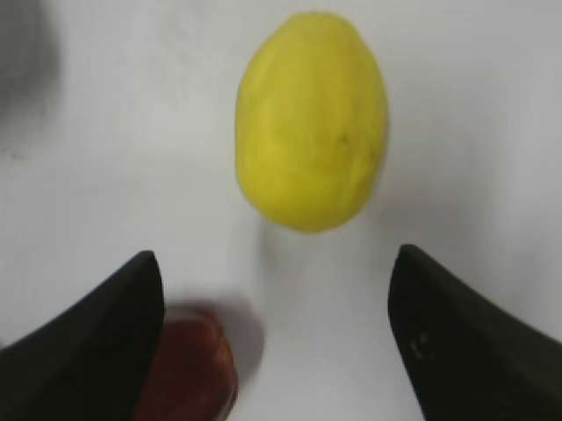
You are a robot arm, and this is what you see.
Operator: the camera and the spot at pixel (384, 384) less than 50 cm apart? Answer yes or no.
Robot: yes
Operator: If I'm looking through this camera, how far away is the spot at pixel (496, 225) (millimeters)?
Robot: 210 mm
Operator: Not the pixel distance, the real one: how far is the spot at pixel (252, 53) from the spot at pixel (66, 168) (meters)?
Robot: 0.103 m
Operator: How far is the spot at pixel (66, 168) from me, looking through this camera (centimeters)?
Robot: 20.5 cm
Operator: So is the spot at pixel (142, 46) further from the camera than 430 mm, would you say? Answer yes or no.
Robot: no
